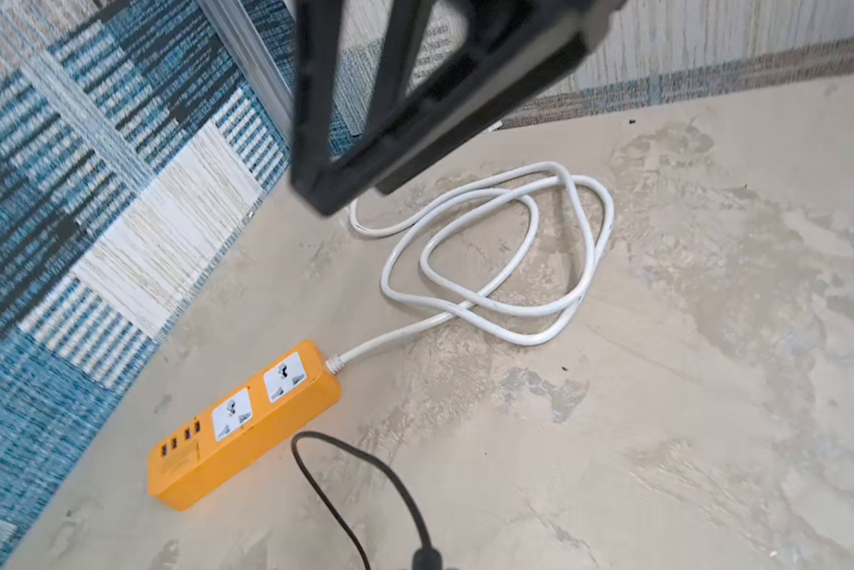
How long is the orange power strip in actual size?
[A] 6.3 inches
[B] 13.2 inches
[A] 6.3 inches
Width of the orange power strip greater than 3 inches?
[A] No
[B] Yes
[A] No
